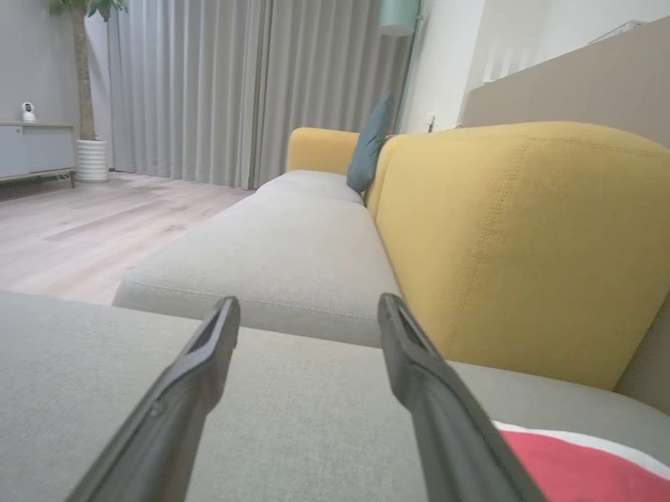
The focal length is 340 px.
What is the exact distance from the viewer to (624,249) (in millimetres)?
484

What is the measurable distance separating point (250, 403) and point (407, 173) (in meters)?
0.89

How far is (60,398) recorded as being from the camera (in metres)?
0.26

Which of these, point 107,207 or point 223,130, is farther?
point 223,130

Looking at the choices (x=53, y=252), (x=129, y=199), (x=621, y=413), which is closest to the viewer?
(x=621, y=413)

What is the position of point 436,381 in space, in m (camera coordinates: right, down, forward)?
(0.023, 0.029, 0.077)

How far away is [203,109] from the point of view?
11.637 feet

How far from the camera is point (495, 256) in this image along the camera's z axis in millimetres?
504

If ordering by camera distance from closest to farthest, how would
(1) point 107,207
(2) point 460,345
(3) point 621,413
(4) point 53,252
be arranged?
1. (3) point 621,413
2. (2) point 460,345
3. (4) point 53,252
4. (1) point 107,207

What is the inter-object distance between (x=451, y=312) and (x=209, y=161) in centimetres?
364.8

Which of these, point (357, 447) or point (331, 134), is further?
point (331, 134)

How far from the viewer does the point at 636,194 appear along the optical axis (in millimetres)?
471

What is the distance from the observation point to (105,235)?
1.74 m

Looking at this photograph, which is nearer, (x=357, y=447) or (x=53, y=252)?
(x=357, y=447)

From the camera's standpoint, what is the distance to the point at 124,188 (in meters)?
2.90

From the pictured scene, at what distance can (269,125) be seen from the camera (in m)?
3.59

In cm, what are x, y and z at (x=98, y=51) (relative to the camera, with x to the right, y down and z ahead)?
(-230.9, -196.1, 325.6)

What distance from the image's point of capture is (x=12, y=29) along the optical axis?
231.8cm

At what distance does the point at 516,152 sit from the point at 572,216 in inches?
4.44

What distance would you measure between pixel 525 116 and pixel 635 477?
110.5cm

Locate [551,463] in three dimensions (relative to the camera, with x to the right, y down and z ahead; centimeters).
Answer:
(14.9, 14.6, 23.4)

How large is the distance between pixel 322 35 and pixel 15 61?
2536 mm

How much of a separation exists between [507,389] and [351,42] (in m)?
3.65
